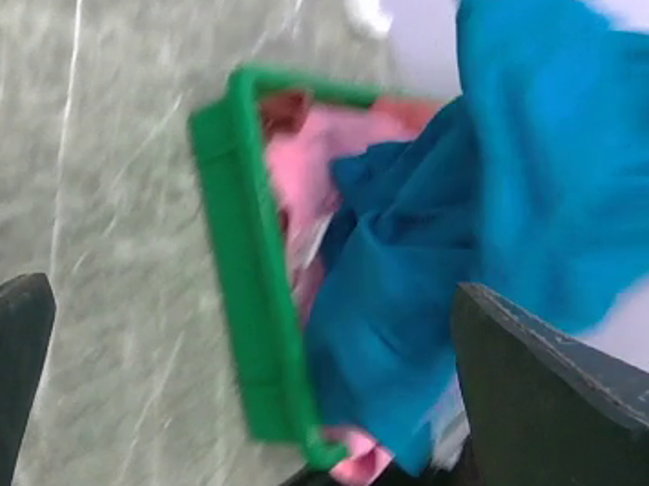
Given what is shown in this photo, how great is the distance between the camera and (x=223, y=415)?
0.45 m

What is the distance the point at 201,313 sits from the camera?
1.465 ft

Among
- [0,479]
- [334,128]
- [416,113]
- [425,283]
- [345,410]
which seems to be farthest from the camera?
[416,113]

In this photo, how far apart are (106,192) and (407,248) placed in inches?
6.82

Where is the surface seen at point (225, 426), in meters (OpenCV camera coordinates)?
(-0.062, 0.114, 0.445)

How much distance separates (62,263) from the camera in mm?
370

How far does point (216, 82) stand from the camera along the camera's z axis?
501mm

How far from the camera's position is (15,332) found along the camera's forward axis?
5.01 inches

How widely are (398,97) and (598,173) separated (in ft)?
0.97

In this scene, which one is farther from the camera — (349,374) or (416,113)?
(416,113)

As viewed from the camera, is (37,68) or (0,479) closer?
(0,479)

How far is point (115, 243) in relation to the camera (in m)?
0.40

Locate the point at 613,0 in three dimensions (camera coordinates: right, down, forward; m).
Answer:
(0.265, -0.223, 0.661)

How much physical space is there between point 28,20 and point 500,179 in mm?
266

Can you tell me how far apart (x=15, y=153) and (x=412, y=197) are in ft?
0.69

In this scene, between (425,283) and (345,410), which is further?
(345,410)

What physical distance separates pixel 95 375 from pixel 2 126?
5.47 inches

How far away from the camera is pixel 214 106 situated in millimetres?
452

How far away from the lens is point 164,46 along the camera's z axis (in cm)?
46.5

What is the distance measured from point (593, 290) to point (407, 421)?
11.9 centimetres

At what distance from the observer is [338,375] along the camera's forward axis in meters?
0.39

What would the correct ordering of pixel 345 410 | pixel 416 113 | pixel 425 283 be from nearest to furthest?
pixel 425 283, pixel 345 410, pixel 416 113

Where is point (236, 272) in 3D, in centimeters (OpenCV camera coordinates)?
(-5.6, 1.8, 44.9)
